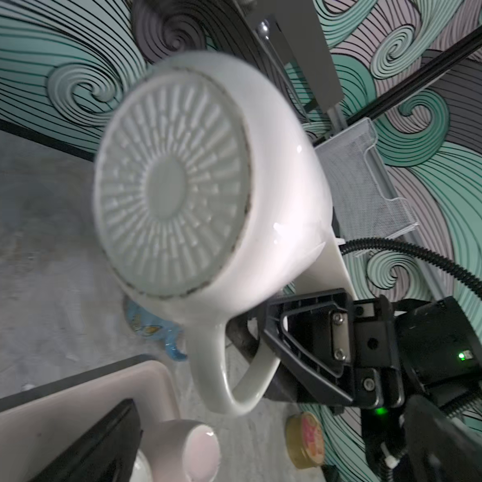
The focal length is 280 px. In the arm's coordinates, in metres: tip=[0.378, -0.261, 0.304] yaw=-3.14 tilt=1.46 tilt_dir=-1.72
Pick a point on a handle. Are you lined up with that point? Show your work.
Handle: at (224, 382)
Spot straight below the gripper: left of the image
Offset right in the image ≈ -0.009 m (measured in the arm's xy plane; from this camera angle, the point appears right of the landing spot)
Offset up in the image ≈ 0.012 m
Image right, in the arm's axes = (cos(yaw), sin(yaw)) = (cos(-3.14), sin(-3.14)) = (-1.000, -0.002)
Image up, in the arm's axes = (-sin(yaw), cos(yaw)) = (0.002, -1.000)
Move = offset right · image right + offset up · image up = -0.009 · (-1.000, -0.002) + 0.012 · (0.002, -1.000) = (0.009, -0.012) m
Target = tip + move = (0.378, -0.261) + (0.009, -0.012) = (0.387, -0.273) m
Length of the move = √(0.009² + (-0.012)²) = 0.015 m
Lined up (within 0.02 m)? 0.015 < 0.02, so yes
